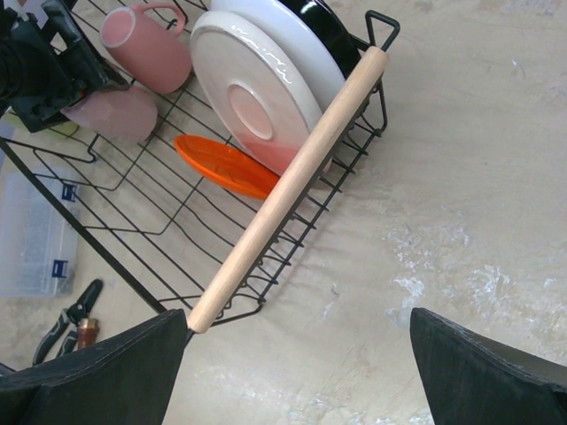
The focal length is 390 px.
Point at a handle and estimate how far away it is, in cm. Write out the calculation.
Pixel: (306, 166)
Edge pixels: (194, 331), (383, 51)
Size in pixels = √((383 − 194)² + (331 − 51)²) = 338 px
Real size ≈ 25.0 cm
Depth = focal length × real size ÷ size in pixels = 390 × 25.0 ÷ 338 = 28.8 cm
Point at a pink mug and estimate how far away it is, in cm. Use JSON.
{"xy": [146, 48], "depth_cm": 49.4}
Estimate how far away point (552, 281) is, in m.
0.384
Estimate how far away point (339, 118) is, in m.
0.281
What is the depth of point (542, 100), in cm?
41.9
